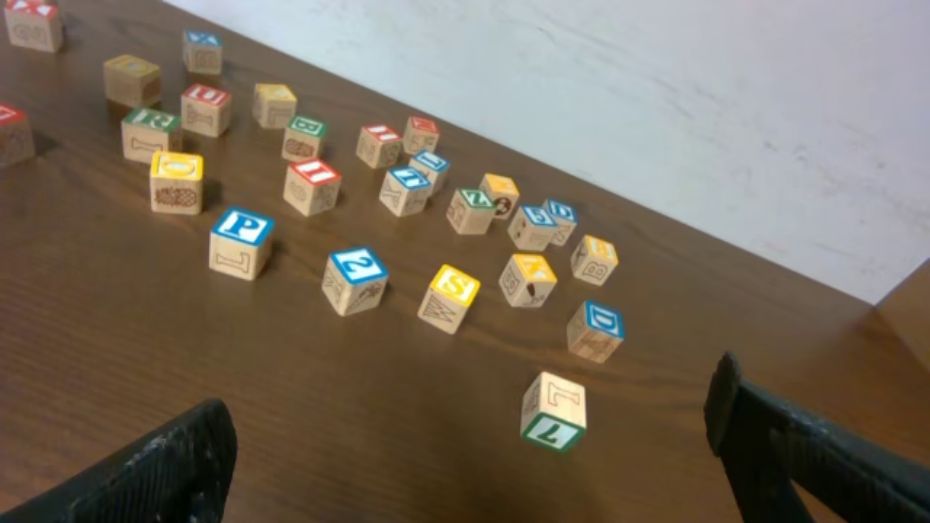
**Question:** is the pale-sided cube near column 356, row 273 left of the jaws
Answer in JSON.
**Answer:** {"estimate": true}

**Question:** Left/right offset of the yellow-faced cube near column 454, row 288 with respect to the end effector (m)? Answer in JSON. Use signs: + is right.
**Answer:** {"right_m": -0.006}

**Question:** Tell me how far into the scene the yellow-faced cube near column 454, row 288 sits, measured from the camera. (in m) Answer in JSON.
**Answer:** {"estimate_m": 0.319}

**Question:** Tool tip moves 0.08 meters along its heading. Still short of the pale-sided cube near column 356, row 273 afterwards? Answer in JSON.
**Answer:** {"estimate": true}

